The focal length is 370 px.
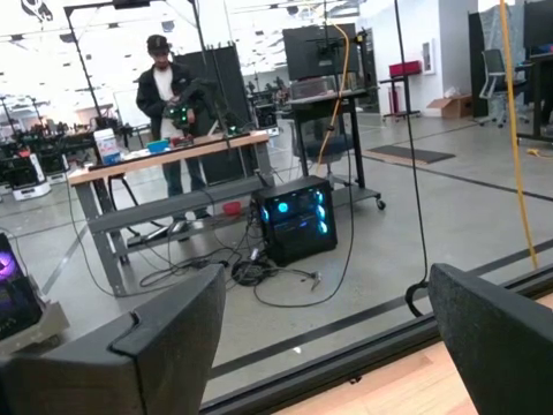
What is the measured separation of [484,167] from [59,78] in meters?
4.130

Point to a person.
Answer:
(165, 98)

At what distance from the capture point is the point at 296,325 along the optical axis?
1573 millimetres

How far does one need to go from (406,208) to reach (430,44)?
2.935 meters

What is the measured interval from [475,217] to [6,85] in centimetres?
445.7

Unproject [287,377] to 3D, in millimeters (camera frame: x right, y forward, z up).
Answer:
(10, 330, -152)

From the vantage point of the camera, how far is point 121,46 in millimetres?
3653

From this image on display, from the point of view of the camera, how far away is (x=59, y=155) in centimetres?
411.8

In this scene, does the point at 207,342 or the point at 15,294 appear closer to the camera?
the point at 207,342

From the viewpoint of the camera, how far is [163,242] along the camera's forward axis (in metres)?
2.460

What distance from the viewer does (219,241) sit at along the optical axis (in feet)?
8.249

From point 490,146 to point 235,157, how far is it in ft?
7.958

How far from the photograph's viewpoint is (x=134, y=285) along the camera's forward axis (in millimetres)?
2152

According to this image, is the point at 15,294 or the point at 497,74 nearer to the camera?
the point at 15,294

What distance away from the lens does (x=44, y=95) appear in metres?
3.940

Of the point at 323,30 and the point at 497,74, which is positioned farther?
the point at 497,74

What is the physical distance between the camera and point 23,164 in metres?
4.100

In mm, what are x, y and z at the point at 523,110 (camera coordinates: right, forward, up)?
(2458, 3593, 968)
